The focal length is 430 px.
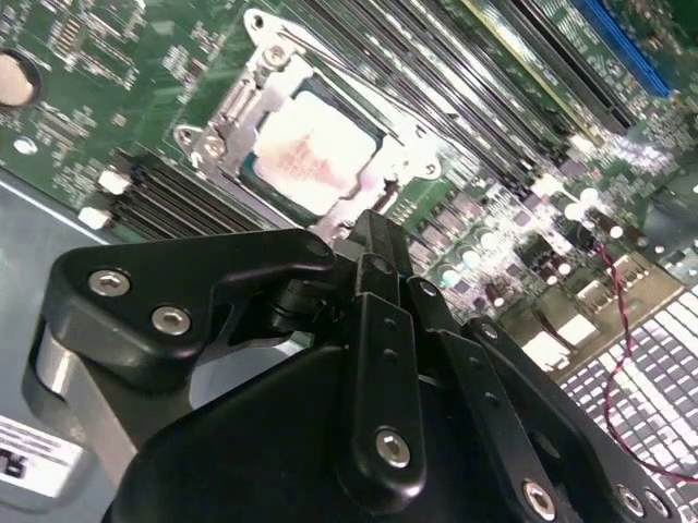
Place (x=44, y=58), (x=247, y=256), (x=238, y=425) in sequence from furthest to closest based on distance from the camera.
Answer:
(x=44, y=58)
(x=247, y=256)
(x=238, y=425)

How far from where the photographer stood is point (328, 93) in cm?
17.8

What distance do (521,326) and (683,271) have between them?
2.99 inches

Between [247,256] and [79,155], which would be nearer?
[247,256]

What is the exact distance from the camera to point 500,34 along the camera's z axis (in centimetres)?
17.4

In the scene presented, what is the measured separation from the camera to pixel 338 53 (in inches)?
6.87

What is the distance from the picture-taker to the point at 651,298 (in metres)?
0.20

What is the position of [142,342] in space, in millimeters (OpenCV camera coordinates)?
(-32, 13, 67)

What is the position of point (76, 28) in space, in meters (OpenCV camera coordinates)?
(-0.107, -0.091, 0.169)

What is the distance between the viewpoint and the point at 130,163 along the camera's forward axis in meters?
0.18

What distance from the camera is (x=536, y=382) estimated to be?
10.6cm

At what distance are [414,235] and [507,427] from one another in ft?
0.47

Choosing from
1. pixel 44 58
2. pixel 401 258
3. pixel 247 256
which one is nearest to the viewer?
pixel 247 256

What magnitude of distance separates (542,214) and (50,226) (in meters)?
0.23

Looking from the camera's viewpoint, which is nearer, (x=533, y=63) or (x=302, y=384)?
(x=302, y=384)

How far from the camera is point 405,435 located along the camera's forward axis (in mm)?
68

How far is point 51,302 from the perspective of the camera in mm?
69

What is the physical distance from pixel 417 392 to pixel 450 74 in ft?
0.48

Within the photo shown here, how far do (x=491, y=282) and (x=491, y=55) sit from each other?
4.46 inches

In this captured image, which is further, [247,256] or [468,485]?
[247,256]

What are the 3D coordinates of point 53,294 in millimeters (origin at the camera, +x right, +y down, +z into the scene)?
(-47, 6, 69)

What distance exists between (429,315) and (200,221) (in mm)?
135

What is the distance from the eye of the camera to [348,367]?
0.271 feet
